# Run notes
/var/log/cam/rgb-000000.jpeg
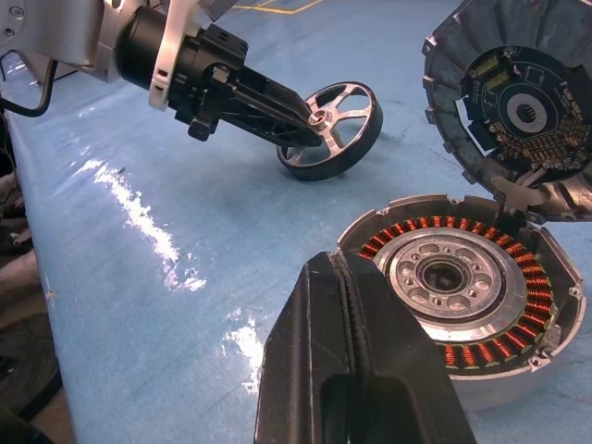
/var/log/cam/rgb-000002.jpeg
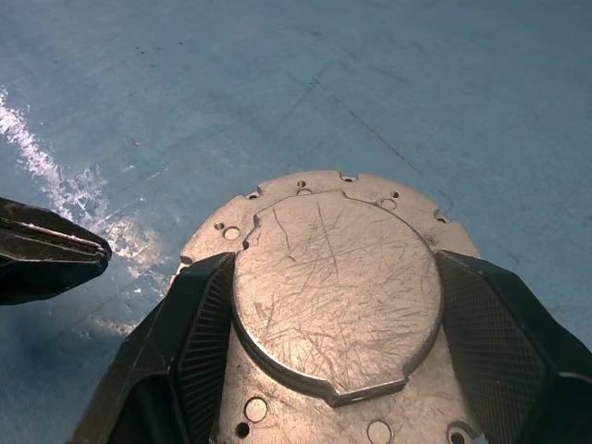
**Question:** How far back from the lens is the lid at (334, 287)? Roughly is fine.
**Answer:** about 94 millimetres

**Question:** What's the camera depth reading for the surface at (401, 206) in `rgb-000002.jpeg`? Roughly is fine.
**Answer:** about 120 millimetres

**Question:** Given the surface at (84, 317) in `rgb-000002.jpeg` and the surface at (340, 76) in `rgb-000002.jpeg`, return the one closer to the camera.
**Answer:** the surface at (84, 317) in `rgb-000002.jpeg`

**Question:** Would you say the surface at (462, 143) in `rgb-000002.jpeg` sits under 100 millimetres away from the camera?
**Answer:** nope

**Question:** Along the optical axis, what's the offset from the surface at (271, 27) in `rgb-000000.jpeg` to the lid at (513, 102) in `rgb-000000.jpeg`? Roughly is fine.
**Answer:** about -475 millimetres

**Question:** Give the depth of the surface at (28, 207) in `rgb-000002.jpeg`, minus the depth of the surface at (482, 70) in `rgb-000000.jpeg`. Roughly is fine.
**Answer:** -41 millimetres

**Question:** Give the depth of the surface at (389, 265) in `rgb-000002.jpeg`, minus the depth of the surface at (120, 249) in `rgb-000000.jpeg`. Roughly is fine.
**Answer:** -168 millimetres

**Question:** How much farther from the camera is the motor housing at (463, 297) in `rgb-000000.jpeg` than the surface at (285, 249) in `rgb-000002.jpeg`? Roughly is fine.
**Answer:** 45 millimetres

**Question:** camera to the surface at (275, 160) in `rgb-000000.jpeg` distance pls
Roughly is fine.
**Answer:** about 305 millimetres

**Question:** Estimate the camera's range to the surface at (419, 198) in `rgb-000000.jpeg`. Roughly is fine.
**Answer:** about 186 millimetres

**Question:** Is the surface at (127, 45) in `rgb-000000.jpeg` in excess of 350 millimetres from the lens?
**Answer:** nope

